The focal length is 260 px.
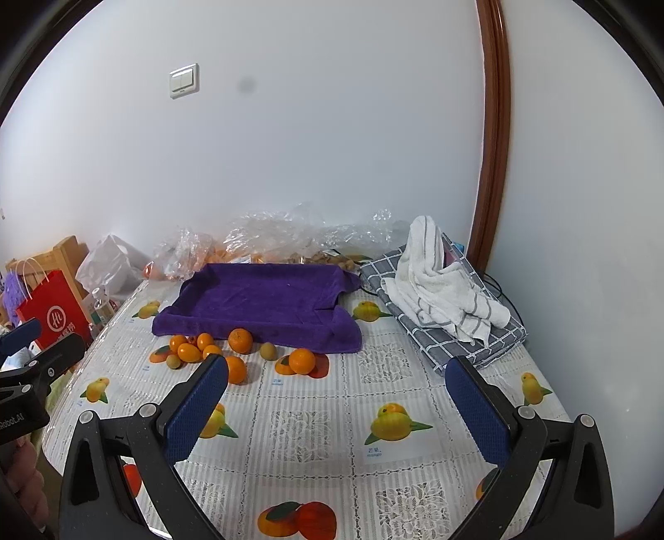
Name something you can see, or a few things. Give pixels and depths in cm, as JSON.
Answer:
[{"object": "tray", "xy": [261, 299], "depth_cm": 51.1}, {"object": "grey checked cloth", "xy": [429, 340], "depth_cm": 37.8}]

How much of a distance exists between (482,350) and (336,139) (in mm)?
538

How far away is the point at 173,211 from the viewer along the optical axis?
619 mm

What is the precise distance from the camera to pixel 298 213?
576 mm

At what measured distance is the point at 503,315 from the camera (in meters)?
0.380

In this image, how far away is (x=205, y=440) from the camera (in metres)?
0.251

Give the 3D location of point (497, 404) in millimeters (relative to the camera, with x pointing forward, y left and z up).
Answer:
(66, -54, -41)

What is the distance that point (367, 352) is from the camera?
397 mm

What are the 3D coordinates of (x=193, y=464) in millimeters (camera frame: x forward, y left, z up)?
(219, 175, -223)

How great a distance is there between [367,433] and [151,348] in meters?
0.406

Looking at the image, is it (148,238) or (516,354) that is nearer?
(516,354)

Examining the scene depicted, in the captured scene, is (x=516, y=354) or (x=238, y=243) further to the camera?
(x=238, y=243)

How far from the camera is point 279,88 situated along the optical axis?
0.465 metres

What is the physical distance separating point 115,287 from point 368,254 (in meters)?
0.755

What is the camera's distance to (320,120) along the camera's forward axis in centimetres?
51.6

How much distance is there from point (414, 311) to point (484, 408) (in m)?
0.373

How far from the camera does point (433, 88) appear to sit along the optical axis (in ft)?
1.516
